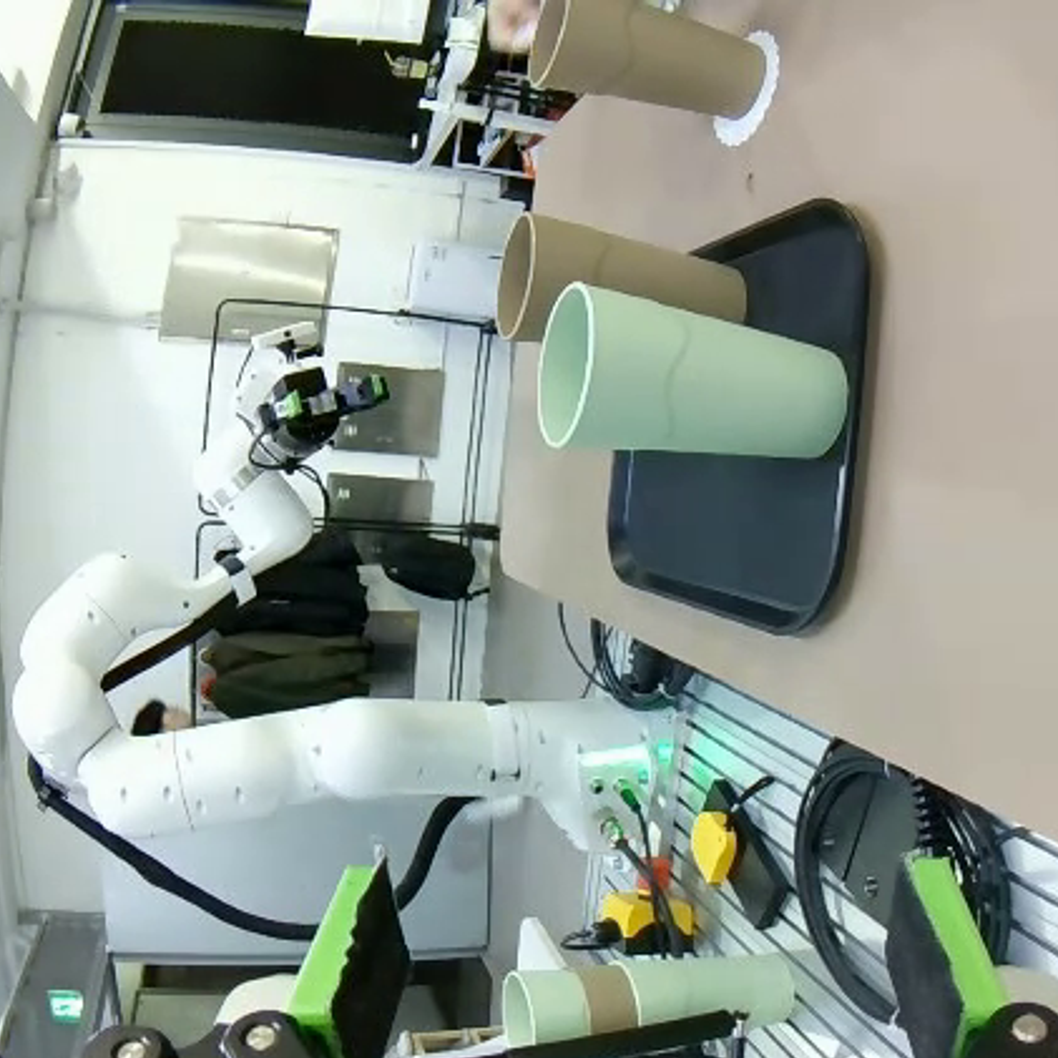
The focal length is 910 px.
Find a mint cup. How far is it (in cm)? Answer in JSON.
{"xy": [637, 375], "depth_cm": 43.4}
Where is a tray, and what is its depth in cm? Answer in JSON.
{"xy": [737, 539], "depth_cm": 61.0}
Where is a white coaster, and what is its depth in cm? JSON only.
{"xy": [732, 131], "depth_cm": 61.9}
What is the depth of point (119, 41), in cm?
347.9
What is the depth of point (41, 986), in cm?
364.8
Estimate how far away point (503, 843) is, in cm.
449.3
